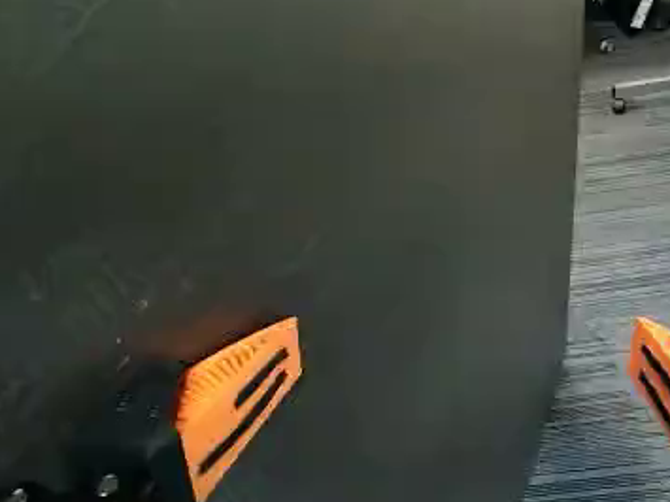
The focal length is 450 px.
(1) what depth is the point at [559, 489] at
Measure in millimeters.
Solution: About 837 mm.
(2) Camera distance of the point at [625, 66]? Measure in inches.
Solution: About 71.8 in.
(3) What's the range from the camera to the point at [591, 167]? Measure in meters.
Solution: Around 1.429 m.
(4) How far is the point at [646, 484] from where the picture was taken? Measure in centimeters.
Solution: Depth: 77.9 cm.
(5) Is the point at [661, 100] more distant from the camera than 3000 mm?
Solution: no
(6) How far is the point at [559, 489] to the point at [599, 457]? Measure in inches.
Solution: Just about 4.3 in.
